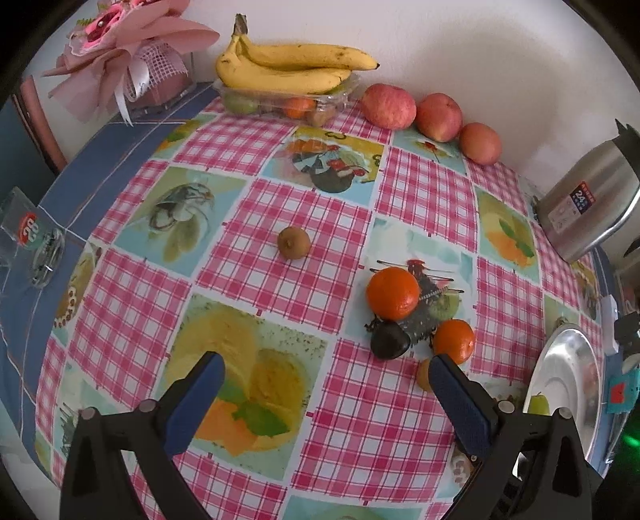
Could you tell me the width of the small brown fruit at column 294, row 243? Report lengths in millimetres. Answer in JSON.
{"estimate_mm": 25}

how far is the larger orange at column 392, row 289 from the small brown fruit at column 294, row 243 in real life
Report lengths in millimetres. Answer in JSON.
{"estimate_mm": 79}

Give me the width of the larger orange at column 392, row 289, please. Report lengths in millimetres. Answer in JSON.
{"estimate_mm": 38}

